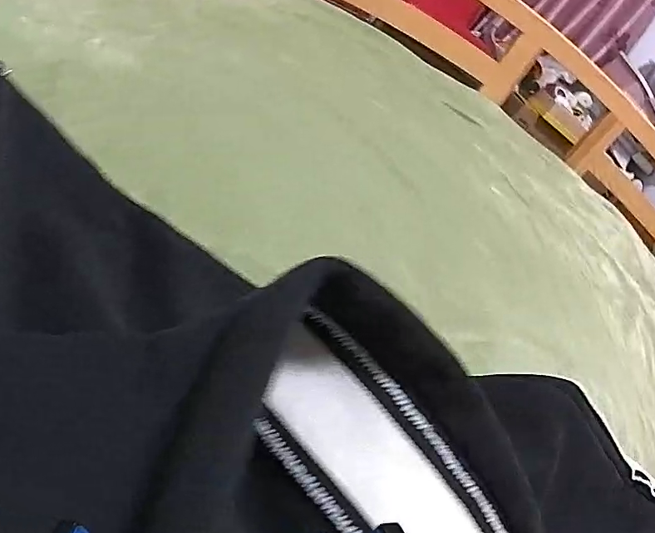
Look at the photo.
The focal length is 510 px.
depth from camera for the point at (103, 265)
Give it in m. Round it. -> 0.22
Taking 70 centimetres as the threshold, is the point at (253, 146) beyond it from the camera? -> Nope.
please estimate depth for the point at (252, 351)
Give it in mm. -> 167
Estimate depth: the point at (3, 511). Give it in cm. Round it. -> 12
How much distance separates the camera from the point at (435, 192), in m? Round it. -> 0.54
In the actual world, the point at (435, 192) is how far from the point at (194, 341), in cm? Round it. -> 41
